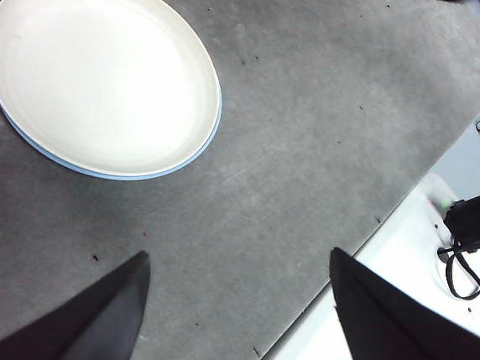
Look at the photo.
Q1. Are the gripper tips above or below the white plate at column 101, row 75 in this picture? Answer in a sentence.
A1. In the picture, the gripper tips are below the white plate at column 101, row 75.

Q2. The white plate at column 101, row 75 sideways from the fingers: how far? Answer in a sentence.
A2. I need to move sideways to line up with the white plate at column 101, row 75, and the move is 0.133 meters to the left.

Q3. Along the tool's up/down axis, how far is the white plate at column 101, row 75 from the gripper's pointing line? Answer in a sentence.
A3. Seen from the wrist camera, the white plate at column 101, row 75 sits off the gripper axis vertically, at 0.027 meters up.

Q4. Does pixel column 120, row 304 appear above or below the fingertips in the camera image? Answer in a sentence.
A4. Pixel column 120, row 304 appears below the fingertips in the camera image.

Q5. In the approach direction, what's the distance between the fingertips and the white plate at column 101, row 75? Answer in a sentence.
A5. Along the gripper's pointing direction, the white plate at column 101, row 75 lies ahead of the fingertips by 0.266 meters.

